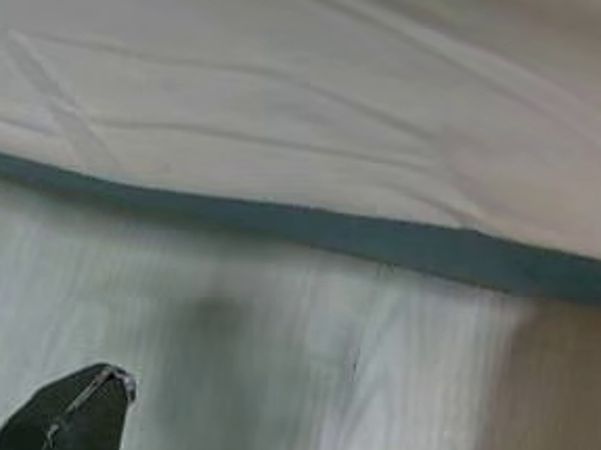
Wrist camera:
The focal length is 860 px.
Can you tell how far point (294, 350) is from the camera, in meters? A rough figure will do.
Roughly 0.52 meters.
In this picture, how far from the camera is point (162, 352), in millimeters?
Roughly 536 millimeters.
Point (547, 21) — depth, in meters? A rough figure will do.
Roughly 0.19 meters.
